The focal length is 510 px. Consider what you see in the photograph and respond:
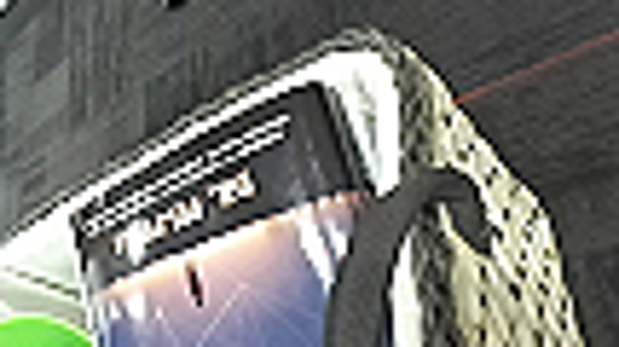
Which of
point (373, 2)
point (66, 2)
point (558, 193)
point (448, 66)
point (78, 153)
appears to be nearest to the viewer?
point (558, 193)

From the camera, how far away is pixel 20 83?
1.676 m

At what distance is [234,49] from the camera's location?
1064 mm

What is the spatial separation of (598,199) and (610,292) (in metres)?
0.107

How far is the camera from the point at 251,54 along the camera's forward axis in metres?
1.028

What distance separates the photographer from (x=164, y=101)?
116.6 centimetres

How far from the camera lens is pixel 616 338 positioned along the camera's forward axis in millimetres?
576

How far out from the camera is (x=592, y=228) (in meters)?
0.617

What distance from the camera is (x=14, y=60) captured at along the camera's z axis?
1.747m

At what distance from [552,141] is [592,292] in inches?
7.44

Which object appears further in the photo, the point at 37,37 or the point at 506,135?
the point at 37,37

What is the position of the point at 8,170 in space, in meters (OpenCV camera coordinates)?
(-0.989, -0.012, 1.582)

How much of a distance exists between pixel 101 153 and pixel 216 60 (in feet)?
1.397

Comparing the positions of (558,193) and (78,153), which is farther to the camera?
(78,153)

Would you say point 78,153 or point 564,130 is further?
point 78,153

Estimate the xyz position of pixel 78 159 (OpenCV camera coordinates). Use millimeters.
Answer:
(-632, -41, 1334)

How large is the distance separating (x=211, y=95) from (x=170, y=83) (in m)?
0.152

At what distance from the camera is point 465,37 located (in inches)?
30.32

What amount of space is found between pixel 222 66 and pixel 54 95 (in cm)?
73.1

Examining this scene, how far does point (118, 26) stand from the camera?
1.366 m

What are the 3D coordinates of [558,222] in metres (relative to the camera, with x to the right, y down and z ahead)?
(0.299, 0.061, 0.636)

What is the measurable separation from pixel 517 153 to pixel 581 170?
0.077 meters

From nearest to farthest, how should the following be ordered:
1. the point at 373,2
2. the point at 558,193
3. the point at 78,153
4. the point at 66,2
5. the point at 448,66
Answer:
the point at 558,193 < the point at 448,66 < the point at 373,2 < the point at 78,153 < the point at 66,2
